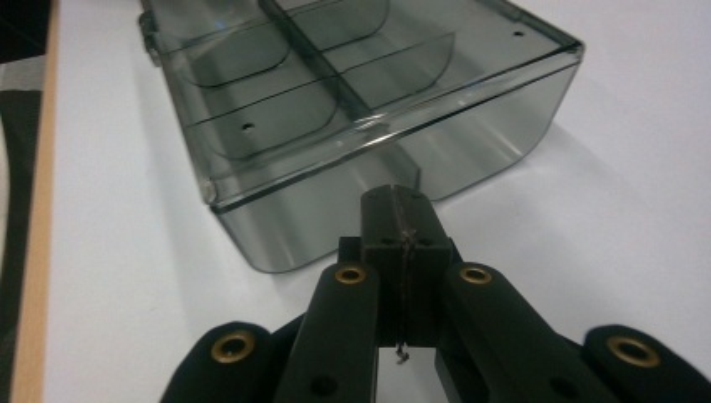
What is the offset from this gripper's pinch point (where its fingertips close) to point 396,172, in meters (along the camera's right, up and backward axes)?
(0.004, 0.015, 0.000)

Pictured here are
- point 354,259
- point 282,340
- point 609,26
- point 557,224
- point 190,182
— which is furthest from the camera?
point 609,26

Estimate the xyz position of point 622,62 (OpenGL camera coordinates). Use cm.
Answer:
(14.0, 7.2, -18.9)

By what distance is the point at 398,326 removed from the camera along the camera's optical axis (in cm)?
7.8

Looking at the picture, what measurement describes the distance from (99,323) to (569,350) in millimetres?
137

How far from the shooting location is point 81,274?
133mm

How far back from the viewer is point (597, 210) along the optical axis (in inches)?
5.31

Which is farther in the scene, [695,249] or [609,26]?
[609,26]

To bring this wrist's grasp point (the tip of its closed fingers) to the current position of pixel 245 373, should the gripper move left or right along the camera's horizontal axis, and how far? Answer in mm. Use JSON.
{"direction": "left", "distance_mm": 24}

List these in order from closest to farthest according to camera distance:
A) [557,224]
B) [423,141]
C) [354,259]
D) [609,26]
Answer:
[354,259] < [423,141] < [557,224] < [609,26]

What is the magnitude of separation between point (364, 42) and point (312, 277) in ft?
0.480

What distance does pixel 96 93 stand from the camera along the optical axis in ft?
0.668

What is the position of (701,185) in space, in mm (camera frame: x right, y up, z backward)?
(133, 6, -139)

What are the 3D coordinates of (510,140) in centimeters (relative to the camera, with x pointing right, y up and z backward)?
(5.7, 2.2, -13.3)

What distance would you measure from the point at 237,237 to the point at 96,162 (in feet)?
0.374

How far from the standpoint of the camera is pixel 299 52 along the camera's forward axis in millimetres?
204

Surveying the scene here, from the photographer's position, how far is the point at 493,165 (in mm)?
142

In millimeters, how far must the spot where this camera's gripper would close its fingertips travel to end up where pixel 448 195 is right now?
42

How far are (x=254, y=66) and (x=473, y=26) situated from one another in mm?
113

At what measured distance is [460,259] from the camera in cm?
8.1

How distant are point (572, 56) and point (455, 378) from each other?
0.104m

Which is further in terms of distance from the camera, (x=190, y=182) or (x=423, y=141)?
(x=190, y=182)

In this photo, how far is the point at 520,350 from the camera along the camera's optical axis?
5.2 cm

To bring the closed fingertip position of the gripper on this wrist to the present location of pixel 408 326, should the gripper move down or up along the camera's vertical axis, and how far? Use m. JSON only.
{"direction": "down", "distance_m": 0.020}

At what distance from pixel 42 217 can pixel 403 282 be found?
0.159m

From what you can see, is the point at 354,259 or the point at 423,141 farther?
the point at 423,141

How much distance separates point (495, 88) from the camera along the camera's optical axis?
0.356 feet
